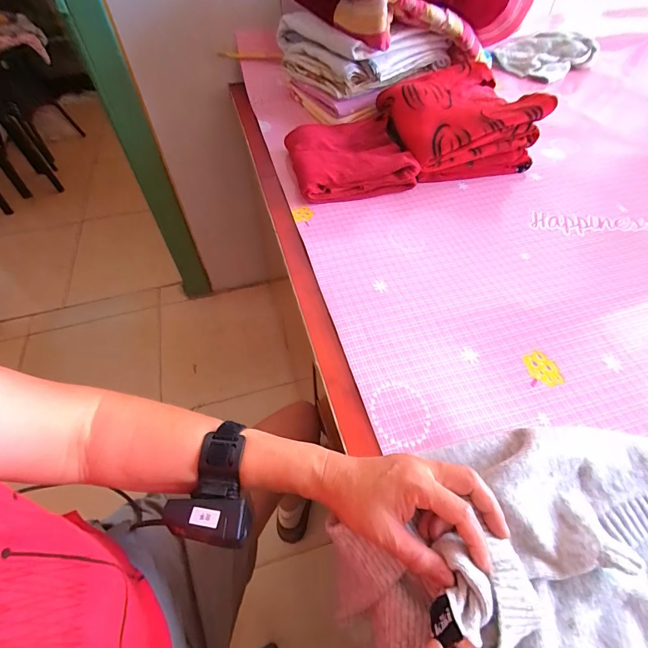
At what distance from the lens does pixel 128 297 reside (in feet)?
5.150

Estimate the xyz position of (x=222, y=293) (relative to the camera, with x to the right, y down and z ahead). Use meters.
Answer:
(-0.434, -0.130, 1.549)

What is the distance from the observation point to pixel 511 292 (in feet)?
1.628

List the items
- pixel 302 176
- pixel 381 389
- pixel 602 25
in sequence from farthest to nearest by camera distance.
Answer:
pixel 602 25
pixel 302 176
pixel 381 389

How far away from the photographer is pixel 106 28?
0.897 m

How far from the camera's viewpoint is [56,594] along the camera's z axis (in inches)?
9.14

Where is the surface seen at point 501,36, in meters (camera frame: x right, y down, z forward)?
(0.371, -0.603, 0.762)

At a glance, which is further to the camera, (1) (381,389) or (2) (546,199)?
(2) (546,199)

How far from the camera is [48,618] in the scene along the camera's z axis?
22.1 cm

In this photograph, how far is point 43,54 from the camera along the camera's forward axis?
79.54 inches

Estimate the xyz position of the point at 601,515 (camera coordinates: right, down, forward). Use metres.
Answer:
(0.241, 0.166, 0.316)

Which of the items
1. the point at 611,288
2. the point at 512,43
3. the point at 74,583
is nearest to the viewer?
the point at 74,583

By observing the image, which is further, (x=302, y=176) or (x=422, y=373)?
(x=302, y=176)

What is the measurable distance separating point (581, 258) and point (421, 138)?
12.21 inches

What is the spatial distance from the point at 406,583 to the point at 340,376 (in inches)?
7.90

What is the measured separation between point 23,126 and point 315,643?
260.7cm

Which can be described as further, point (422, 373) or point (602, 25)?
point (602, 25)

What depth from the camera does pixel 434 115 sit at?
61.3cm

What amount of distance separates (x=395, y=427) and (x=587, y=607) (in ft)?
0.655

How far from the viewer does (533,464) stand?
317 mm

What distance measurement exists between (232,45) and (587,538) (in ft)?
3.916

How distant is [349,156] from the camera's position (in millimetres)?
637

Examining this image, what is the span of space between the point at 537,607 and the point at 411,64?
87.6 cm
